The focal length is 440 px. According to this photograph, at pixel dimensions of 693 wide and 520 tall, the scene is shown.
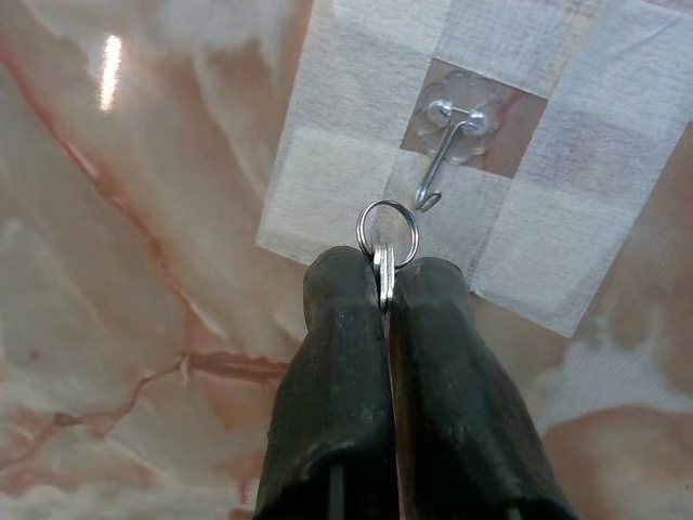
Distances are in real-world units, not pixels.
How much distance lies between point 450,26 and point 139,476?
213 mm

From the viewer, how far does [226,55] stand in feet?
0.387

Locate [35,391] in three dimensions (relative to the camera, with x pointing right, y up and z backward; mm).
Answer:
(-136, -56, -188)

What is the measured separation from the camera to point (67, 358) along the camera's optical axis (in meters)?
0.176

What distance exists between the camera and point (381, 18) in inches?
4.20

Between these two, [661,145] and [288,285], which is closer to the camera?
[661,145]

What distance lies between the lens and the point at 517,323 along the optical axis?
129 mm

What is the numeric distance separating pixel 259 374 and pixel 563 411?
0.102 m

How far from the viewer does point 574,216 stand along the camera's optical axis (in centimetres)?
11.5

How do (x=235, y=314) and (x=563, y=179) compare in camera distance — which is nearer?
(x=563, y=179)

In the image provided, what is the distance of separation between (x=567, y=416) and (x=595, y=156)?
0.267 ft

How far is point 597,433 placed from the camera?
139 millimetres

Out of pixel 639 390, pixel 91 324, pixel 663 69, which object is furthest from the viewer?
pixel 91 324

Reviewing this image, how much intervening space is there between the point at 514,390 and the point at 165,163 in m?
0.117

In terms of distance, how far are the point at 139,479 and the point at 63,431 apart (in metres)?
0.040

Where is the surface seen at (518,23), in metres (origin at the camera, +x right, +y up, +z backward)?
(0.039, 0.055, -0.101)

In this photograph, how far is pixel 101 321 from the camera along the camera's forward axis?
16.4 centimetres

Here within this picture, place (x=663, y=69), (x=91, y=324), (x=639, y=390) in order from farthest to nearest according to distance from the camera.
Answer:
(x=91, y=324)
(x=639, y=390)
(x=663, y=69)

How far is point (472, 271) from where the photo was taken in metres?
0.126

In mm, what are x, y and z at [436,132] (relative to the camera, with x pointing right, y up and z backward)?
(23, 33, -114)

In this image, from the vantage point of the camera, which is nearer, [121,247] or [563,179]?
[563,179]

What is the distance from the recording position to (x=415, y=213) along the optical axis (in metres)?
0.123
